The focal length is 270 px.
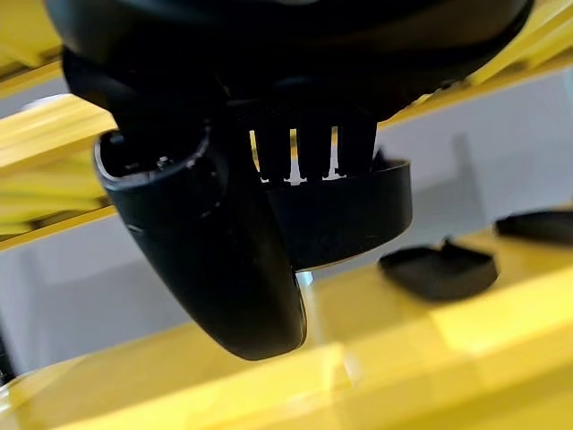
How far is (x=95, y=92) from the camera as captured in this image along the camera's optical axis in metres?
0.053

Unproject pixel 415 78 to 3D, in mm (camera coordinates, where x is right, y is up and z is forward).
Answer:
(26, 30, 55)

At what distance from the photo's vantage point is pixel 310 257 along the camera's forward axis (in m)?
0.083

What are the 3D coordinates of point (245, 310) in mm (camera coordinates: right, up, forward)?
(-9, -20, 63)

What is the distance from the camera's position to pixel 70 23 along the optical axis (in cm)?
4.3

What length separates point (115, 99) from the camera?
0.052 metres

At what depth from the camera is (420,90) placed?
0.058 m

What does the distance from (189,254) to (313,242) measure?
40 mm

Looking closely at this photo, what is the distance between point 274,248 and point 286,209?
0.020 meters

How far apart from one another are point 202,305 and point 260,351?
0.020m

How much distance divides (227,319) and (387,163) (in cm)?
7.2

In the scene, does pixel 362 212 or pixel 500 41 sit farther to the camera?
pixel 362 212

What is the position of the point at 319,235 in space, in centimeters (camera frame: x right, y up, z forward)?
(1.0, -0.3, 8.3)

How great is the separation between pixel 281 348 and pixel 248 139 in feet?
0.175

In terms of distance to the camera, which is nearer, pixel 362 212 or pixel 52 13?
pixel 52 13

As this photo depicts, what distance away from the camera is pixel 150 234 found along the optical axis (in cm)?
5.3

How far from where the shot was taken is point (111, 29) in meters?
0.042

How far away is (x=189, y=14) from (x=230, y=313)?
57 millimetres

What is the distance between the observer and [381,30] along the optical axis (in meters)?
0.045

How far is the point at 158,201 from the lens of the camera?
5.0 cm

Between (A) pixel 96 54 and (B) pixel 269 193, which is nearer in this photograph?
(A) pixel 96 54
